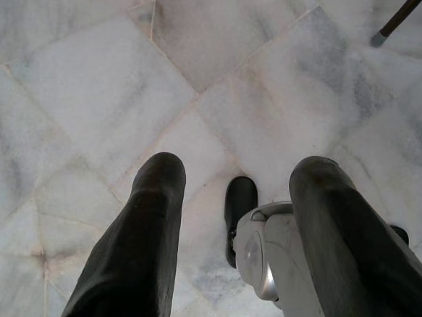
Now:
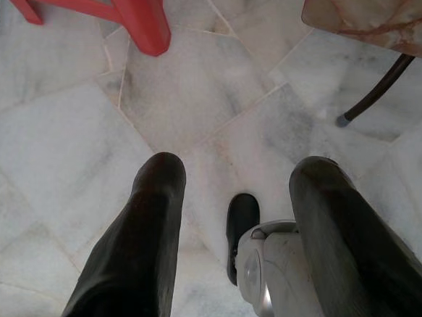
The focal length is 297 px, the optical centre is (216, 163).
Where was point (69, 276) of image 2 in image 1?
[110, 206]
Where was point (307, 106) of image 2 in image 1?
[340, 28]
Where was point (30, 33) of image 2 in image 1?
out of view
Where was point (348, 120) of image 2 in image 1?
[384, 36]
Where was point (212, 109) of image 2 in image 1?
[244, 35]
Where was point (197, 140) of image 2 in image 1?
[231, 67]
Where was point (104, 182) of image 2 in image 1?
[140, 113]
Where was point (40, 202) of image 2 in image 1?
[78, 136]
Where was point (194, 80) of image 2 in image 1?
[224, 8]
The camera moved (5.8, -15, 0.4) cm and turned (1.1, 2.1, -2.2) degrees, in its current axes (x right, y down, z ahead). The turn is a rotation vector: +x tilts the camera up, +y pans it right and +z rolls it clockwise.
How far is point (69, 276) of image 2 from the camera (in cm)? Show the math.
Same point in image 1: (110, 206)
Lens distortion: small
With the camera's turn undone = (110, 206) rotated by (-1.1, -2.1, 2.2) degrees = (96, 208)
Parallax in y = 208 - 276 = -68 px
Pixels from centre = 208 - 163 = 45 px
Depth = (focal length * move down - pixels from centre * move ahead) / parallax = (297 * (-15) - 45 * 0.4) / (-68) = (-4455 - 18) / (-68) = -4473 / (-68) = 65.8 cm
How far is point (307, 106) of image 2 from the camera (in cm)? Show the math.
Same point in image 1: (340, 28)
Lens distortion: small
With the camera's turn undone = (340, 28) rotated by (-1.1, -2.1, 2.2) degrees = (331, 41)
Parallax in y = 41 - 106 = -65 px
Pixels from centre = 41 - 163 = -122 px
Depth = (focal length * move down - pixels from centre * move ahead) / parallax = (297 * (-15) - (-122) * 0.4) / (-65) = (-4455 - (-48.8)) / (-65) = -4406.2 / (-65) = 67.8 cm
